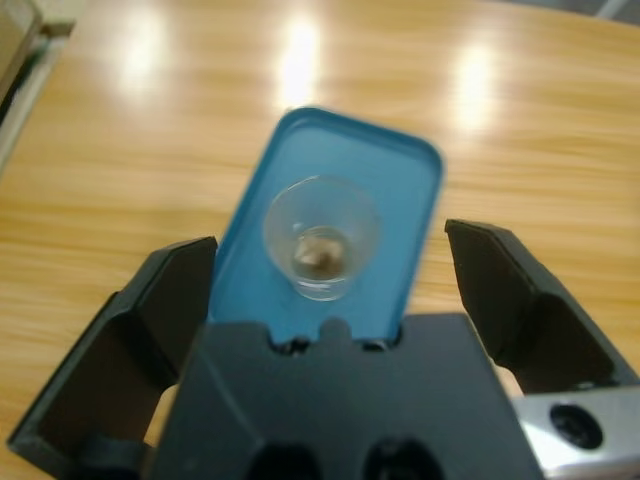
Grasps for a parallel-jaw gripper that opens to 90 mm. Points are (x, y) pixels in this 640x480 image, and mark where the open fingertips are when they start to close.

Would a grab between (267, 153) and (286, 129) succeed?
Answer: No

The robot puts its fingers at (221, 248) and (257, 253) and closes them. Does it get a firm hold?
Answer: No

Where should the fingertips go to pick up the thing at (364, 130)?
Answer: [[244, 175], [273, 185]]

